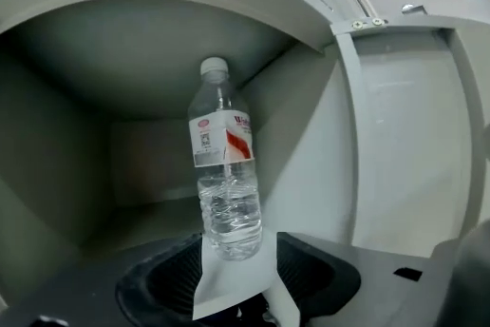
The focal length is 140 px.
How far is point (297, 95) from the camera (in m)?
0.136
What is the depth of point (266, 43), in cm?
11.9
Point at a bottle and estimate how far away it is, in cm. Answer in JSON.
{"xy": [218, 119], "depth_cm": 13.0}
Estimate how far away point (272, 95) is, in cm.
17.0
